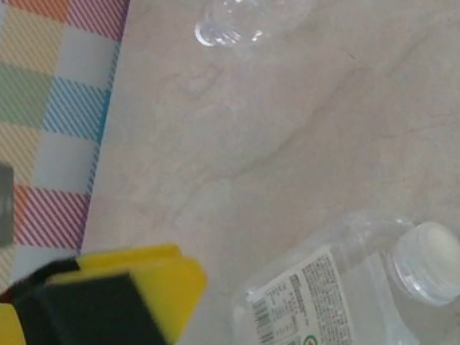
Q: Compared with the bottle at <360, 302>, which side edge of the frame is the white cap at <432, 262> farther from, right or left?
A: left
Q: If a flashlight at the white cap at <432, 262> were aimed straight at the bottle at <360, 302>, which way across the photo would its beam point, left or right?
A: left
